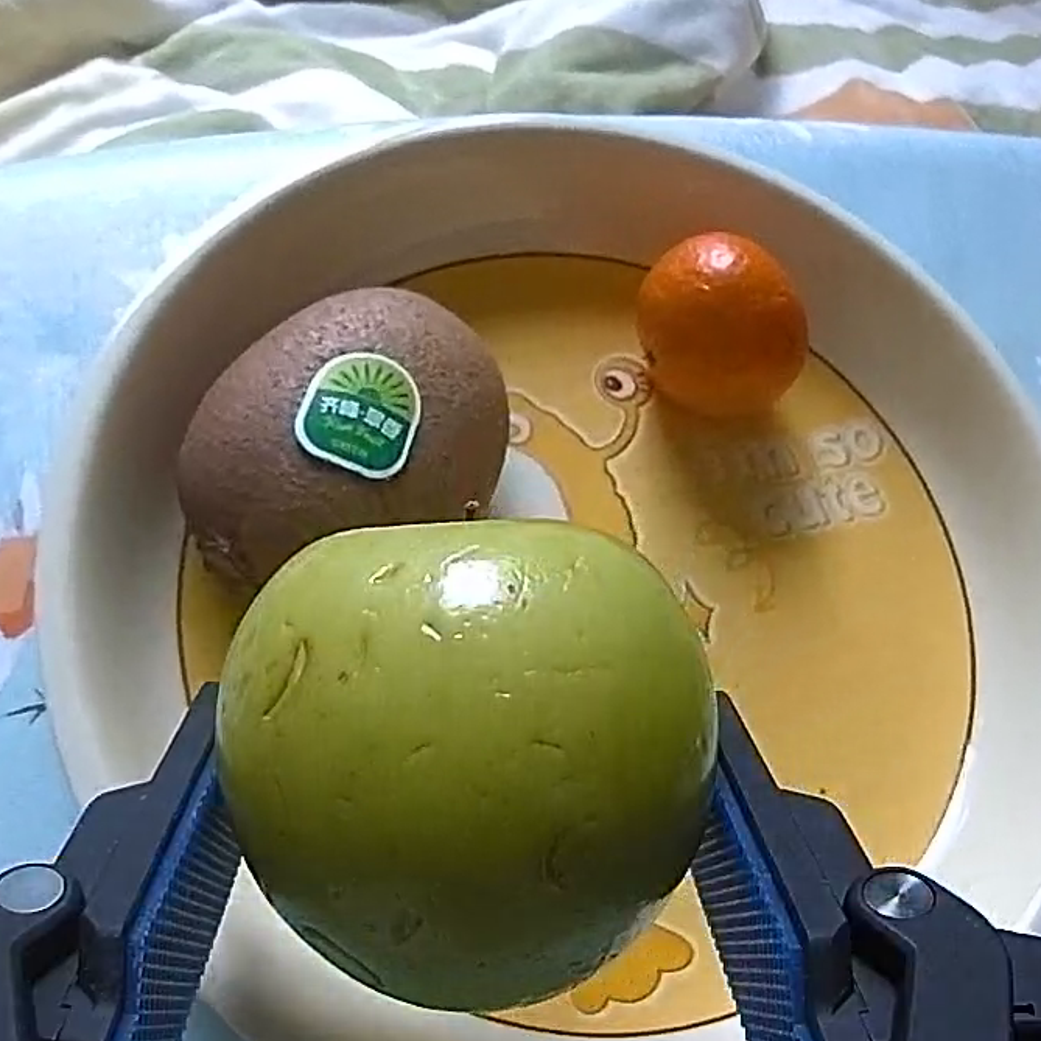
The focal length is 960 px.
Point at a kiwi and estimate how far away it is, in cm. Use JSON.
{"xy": [344, 431], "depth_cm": 14.4}
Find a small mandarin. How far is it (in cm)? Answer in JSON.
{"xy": [721, 322], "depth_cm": 17.6}
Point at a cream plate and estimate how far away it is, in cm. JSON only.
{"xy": [1021, 509], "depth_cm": 18.1}
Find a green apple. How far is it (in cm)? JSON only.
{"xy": [469, 758], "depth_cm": 7.6}
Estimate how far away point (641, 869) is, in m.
0.08
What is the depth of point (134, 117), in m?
0.45
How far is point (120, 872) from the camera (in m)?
0.08
